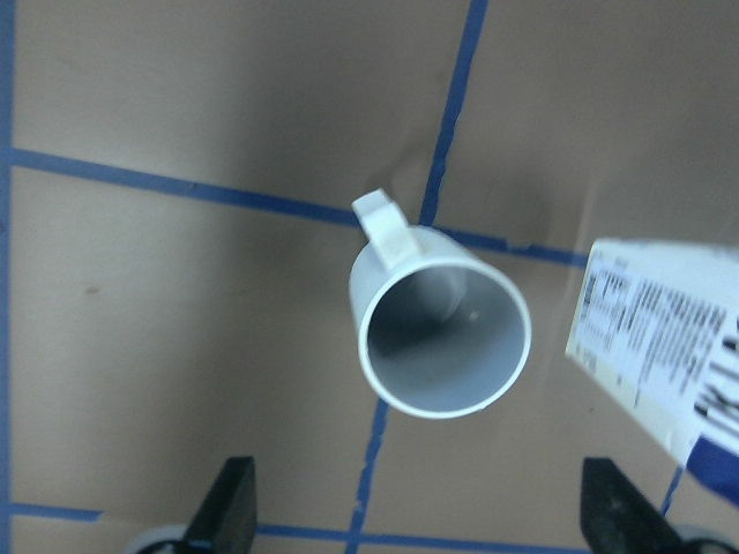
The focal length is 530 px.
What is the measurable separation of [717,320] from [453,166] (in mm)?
183

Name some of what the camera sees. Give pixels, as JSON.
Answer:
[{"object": "cup", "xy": [439, 335]}]

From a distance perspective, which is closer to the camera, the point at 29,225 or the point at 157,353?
the point at 29,225

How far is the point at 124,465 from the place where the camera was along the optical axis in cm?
41.6

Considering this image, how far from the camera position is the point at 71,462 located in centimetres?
41.1

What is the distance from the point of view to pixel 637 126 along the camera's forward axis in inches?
14.43

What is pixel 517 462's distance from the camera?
449 millimetres

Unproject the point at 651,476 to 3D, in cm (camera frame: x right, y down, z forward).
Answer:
(24.3, 17.6, 46.7)

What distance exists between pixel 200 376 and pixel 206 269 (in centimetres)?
8.5

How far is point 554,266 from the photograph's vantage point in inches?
15.51

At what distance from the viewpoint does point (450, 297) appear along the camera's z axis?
0.39m

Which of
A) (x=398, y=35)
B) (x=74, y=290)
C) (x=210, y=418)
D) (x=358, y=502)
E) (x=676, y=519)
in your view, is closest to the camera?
(x=398, y=35)

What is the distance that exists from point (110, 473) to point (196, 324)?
0.15 metres

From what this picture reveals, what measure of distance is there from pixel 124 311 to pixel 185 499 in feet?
0.55

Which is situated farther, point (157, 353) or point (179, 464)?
point (179, 464)

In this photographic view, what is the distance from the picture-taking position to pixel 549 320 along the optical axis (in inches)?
16.07

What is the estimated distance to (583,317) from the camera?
0.38 meters

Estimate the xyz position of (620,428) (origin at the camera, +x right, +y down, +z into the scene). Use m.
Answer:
(0.207, 0.128, 0.448)
